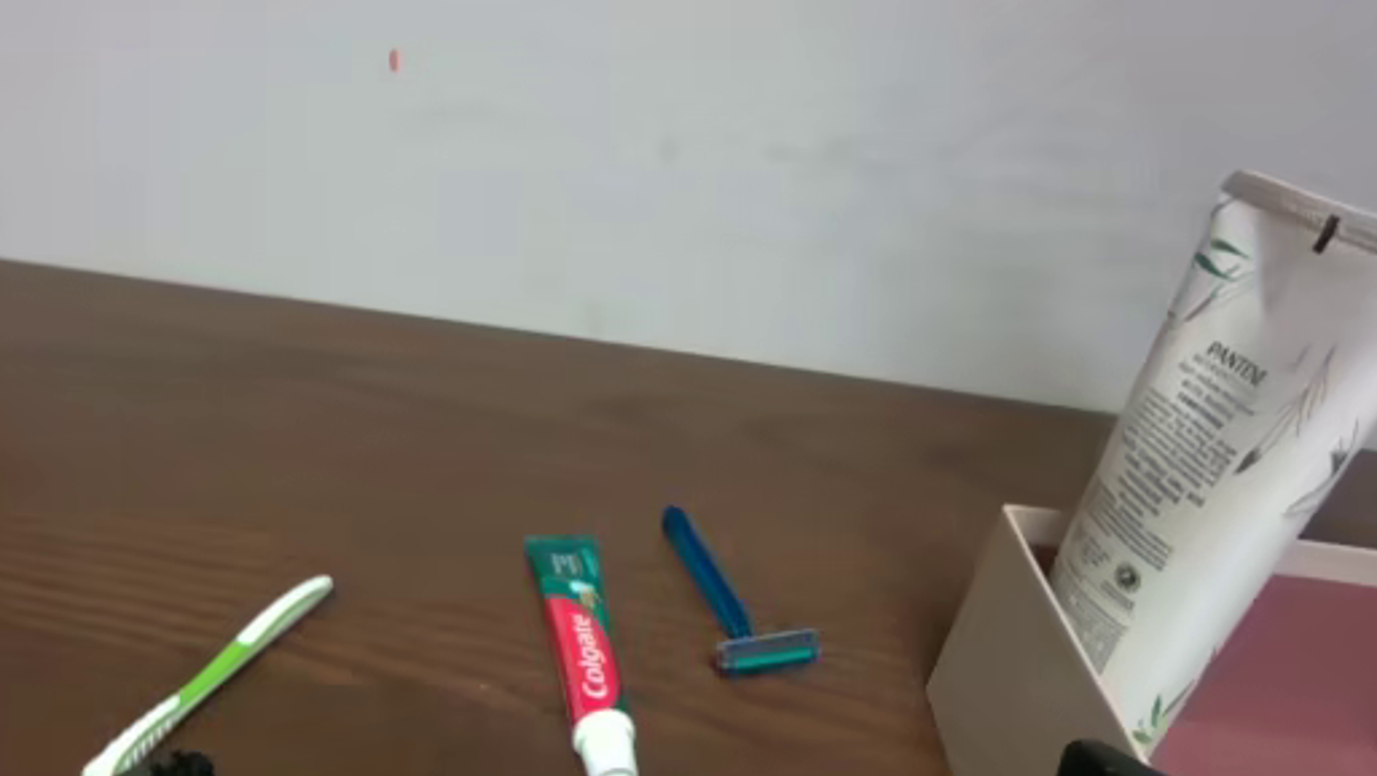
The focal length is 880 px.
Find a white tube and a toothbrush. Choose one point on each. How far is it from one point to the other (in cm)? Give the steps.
White tube: pixel (1321, 296), depth ≈ 20.6 cm
Toothbrush: pixel (170, 712), depth ≈ 29.9 cm
Difference across the image ≈ 34.6 cm
Depth difference = 29.9 - 20.6 = 9.3 cm
Distance = √(difference across the image² + depth difference²) = √(34.6² + 9.3²) = 35.8 cm
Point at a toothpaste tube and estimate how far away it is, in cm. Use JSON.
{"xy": [565, 557], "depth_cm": 38.9}
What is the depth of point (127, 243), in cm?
62.0
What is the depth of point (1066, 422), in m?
0.59
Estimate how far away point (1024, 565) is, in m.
0.28
